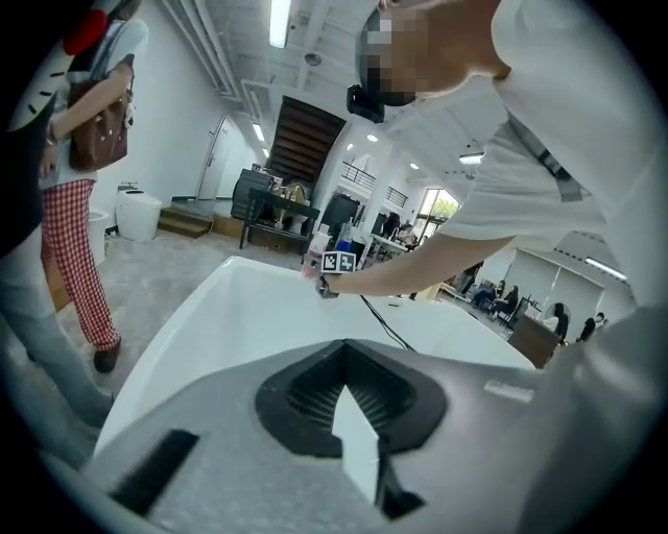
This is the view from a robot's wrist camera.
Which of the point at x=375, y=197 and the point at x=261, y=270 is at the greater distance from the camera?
point at x=375, y=197
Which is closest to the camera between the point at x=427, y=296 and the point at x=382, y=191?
point at x=427, y=296
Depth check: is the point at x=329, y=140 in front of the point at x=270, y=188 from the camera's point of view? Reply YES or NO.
NO
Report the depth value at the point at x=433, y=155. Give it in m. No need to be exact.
2.7
